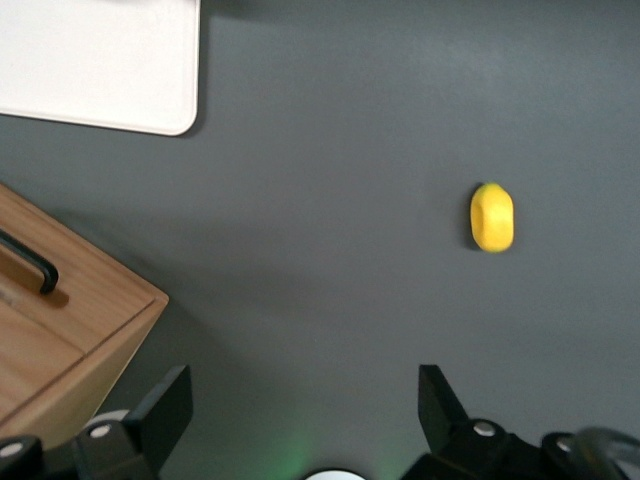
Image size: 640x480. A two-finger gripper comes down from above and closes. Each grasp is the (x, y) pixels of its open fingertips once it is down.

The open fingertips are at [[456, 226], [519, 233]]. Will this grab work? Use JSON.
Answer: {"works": true}

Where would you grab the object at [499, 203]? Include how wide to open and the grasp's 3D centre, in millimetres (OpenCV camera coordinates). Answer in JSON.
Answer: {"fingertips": [[466, 237], [513, 196]], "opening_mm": 74, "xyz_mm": [202, -28, 471]}

